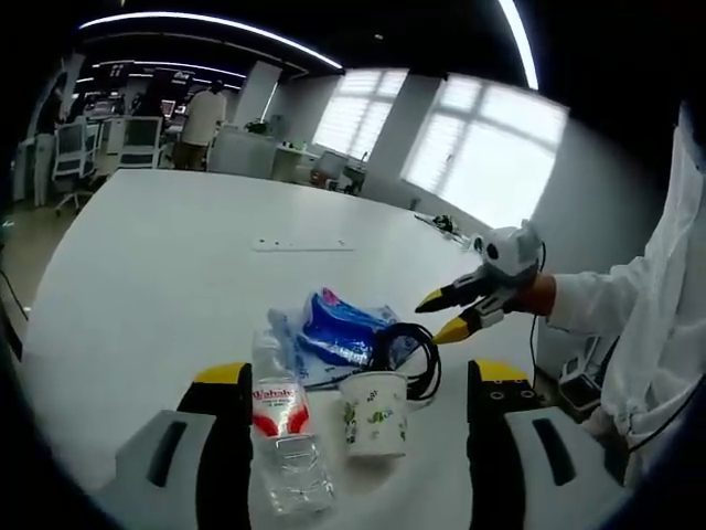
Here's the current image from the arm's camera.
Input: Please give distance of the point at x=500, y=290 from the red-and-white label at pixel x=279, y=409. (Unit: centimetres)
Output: about 28.9 centimetres
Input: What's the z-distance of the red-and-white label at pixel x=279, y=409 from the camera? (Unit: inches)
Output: about 5.7 inches
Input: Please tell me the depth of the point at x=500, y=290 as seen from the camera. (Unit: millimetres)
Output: about 271 millimetres
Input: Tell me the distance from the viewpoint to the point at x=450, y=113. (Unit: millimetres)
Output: about 2355 millimetres
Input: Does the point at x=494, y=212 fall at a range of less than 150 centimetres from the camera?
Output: no
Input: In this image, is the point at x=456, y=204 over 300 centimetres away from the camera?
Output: no
